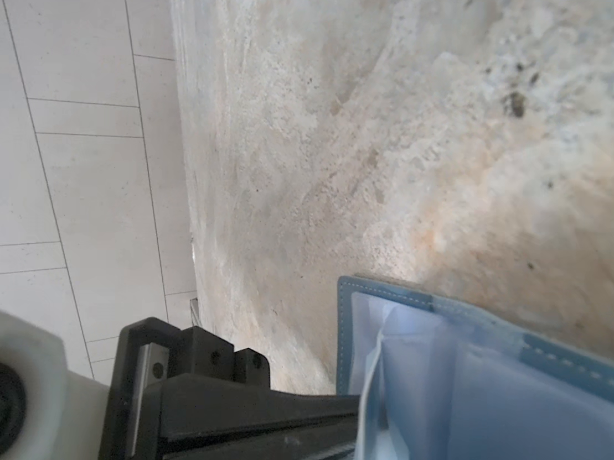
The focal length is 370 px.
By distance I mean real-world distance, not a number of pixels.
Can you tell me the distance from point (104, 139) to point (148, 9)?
0.556 feet

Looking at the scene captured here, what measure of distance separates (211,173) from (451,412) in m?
0.361

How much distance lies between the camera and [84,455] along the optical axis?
12.3 centimetres

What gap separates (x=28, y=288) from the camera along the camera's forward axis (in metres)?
0.599

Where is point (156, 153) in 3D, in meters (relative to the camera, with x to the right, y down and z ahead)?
(-0.214, -0.099, 0.614)

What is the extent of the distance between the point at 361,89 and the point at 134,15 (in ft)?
1.714

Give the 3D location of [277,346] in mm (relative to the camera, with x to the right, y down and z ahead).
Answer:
(-20, 82, 271)

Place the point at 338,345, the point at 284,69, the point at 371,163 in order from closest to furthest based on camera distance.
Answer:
1. the point at 371,163
2. the point at 338,345
3. the point at 284,69

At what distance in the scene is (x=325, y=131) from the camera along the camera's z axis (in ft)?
0.578

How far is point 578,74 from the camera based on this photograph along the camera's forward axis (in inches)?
2.87

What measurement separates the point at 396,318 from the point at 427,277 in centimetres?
2.1

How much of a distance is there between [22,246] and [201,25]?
1.356 ft

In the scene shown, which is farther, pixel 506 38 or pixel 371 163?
pixel 371 163

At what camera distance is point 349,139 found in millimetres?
157

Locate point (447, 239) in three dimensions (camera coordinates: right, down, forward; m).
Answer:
(0.043, 0.003, 0.108)

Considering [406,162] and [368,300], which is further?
[368,300]

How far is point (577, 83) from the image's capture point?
0.073 meters

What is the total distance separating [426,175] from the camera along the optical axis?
0.380ft

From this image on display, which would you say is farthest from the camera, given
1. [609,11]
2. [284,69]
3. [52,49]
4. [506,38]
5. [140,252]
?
[140,252]

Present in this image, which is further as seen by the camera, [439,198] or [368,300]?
[368,300]

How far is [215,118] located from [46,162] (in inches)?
13.01

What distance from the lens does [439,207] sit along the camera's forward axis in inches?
4.37

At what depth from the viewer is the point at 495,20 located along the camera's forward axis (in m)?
0.091
